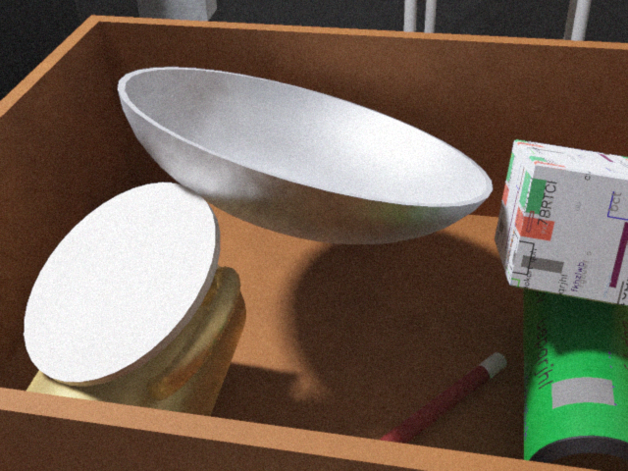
Operator: Does the camera see pixel (369,210) at a greater distance than the bowl seen at (300,152)? Return a boolean.
Robot: false
Operator: Depth reading at the coaster seen at (123,285)? Reply in plain English.
Robot: Relative to the camera, the coaster seen at (123,285) sits at a depth of 13.0 in.
Operator: From the camera, how far is pixel (535,285)? Reply in plain English.
Robot: Relative to the camera, pixel (535,285) sits at a depth of 13.4 in.
